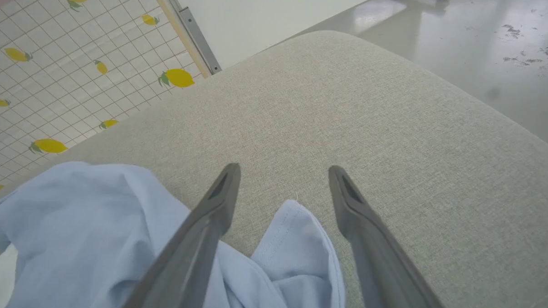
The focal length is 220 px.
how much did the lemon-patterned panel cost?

can't tell from a photo

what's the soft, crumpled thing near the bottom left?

it's a piece of cloth, maybe a garment.

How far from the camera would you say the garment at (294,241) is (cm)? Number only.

17.8

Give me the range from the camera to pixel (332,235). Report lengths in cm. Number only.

18.0

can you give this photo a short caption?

gripper reaching for something on a padded surface

